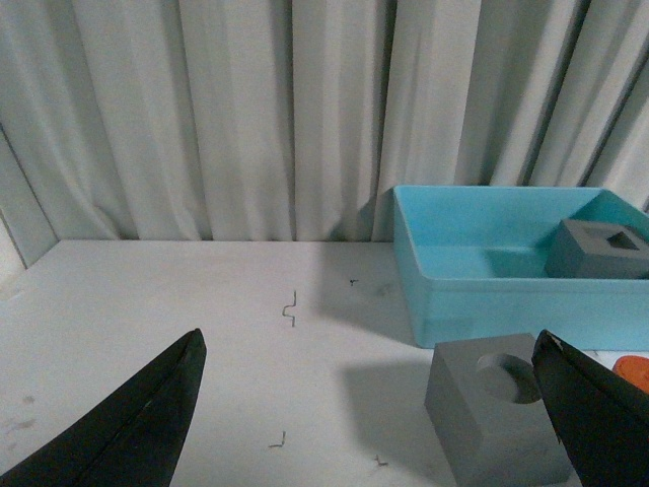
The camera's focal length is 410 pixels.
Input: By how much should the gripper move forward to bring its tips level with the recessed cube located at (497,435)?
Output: About 3.8 in.
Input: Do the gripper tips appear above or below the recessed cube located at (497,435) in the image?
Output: Above.
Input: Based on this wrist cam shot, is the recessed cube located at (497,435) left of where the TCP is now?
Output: No.
